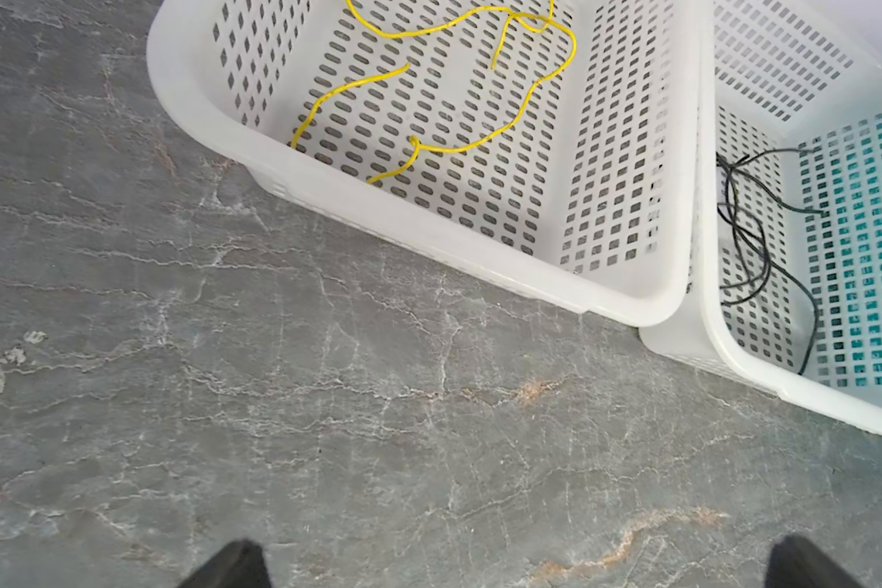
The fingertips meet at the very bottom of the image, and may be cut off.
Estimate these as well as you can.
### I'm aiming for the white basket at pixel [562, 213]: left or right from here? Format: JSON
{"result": "right"}

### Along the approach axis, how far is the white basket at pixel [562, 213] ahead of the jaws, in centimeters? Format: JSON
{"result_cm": 29.4}

